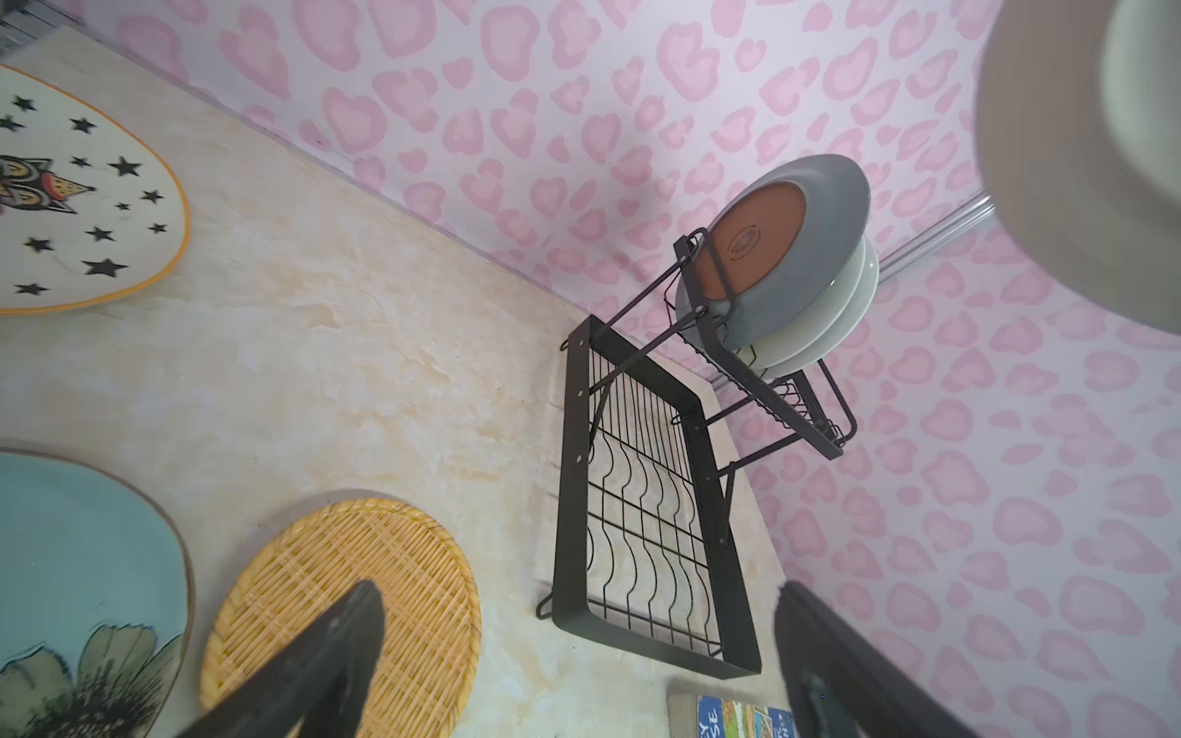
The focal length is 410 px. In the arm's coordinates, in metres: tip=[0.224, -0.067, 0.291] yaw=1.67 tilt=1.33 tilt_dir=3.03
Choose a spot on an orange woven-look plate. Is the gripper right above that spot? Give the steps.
Orange woven-look plate: at (366, 539)
Spot straight below the gripper: (257, 734)
Offset right in the image ≈ 0.021 m
Offset up in the image ≈ 0.111 m
Image right, in the arm's axes = (cos(yaw), sin(yaw)) = (cos(1.67), sin(1.67)) = (-0.099, 0.995)
Image up, in the arm's axes = (-sin(yaw), cos(yaw)) = (-0.995, -0.099)
Move = offset right × image right + offset up × image up = 0.021 × (-0.099, 0.995) + 0.111 × (-0.995, -0.099) = (-0.113, 0.010) m
New position = tip + move = (0.224, -0.067) + (-0.113, 0.010) = (0.111, -0.057) m
Distance to move = √((-0.113)² + 0.010²) = 0.113 m
Lined up (within 0.02 m)? 0.113 ≥ 0.02, so no
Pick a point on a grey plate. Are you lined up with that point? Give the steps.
Grey plate: at (830, 178)
Spot straight below the gripper: (257, 734)
Offset right in the image ≈ 0.222 m
Offset up in the image ≈ 0.363 m
Image right, in the arm's axes = (cos(yaw), sin(yaw)) = (cos(1.67), sin(1.67)) = (-0.099, 0.995)
Image up, in the arm's axes = (-sin(yaw), cos(yaw)) = (-0.995, -0.099)
Move = offset right × image right + offset up × image up = 0.222 × (-0.099, 0.995) + 0.363 × (-0.995, -0.099) = (-0.383, 0.185) m
New position = tip + move = (0.224, -0.067) + (-0.383, 0.185) = (-0.159, 0.118) m
Distance to move = √((-0.383)² + 0.185²) = 0.425 m
Lined up (within 0.02 m)? 0.425 ≥ 0.02, so no
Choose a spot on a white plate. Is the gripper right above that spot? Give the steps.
White plate: at (806, 329)
Spot straight below the gripper: (257, 734)
Offset right in the image ≈ 0.269 m
Offset up in the image ≈ 0.271 m
Image right, in the arm's axes = (cos(yaw), sin(yaw)) = (cos(1.67), sin(1.67)) = (-0.099, 0.995)
Image up, in the arm's axes = (-sin(yaw), cos(yaw)) = (-0.995, -0.099)
Move = offset right × image right + offset up × image up = 0.269 × (-0.099, 0.995) + 0.271 × (-0.995, -0.099) = (-0.296, 0.241) m
New position = tip + move = (0.224, -0.067) + (-0.296, 0.241) = (-0.072, 0.174) m
Distance to move = √((-0.296)² + 0.241²) = 0.382 m
Lined up (within 0.02 m)? 0.382 ≥ 0.02, so no
